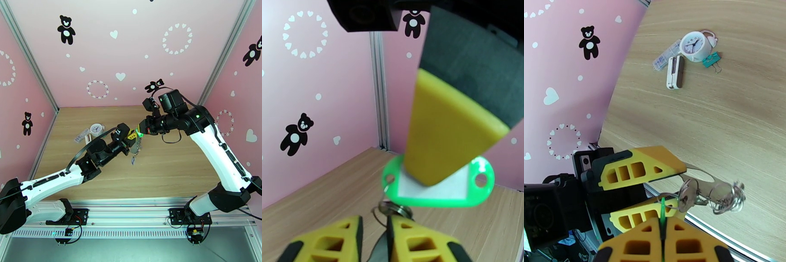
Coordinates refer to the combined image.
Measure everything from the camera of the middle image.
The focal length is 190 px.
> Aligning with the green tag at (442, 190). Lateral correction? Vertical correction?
right 2.5 centimeters and up 3.0 centimeters
